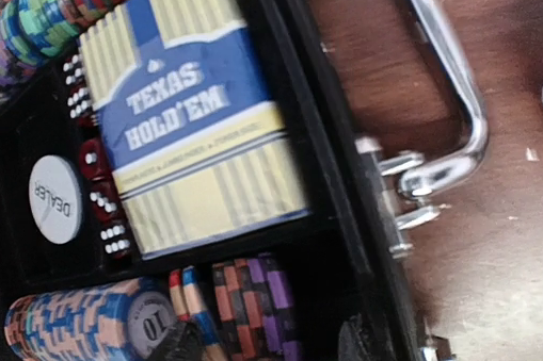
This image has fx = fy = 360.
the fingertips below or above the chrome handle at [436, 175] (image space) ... below
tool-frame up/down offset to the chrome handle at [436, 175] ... 45 mm up
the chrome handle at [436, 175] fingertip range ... 64 mm
